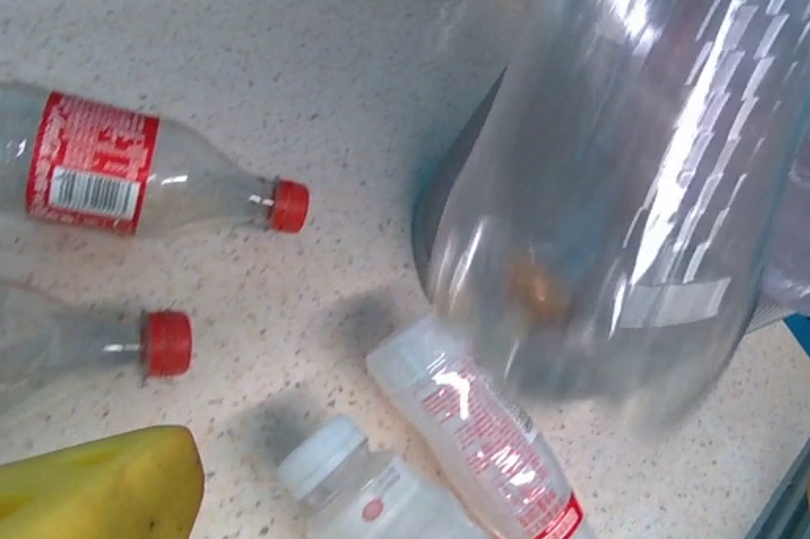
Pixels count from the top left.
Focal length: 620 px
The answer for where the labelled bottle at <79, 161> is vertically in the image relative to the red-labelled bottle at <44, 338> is up.
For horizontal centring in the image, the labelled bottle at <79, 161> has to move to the right.
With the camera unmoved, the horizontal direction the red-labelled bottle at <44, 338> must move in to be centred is right.
